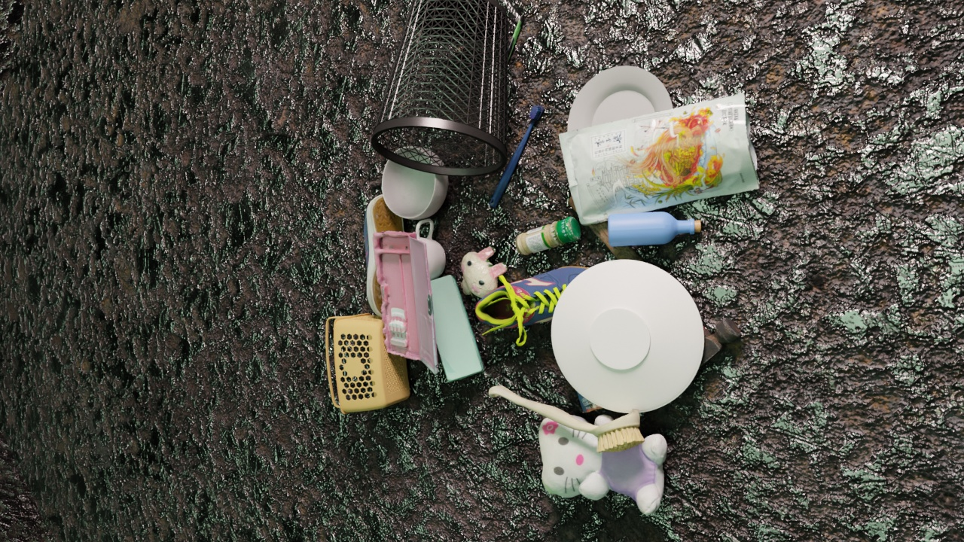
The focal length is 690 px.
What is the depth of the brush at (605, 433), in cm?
106.3
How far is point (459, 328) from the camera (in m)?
1.234
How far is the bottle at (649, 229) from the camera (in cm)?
101.3
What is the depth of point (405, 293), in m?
1.181
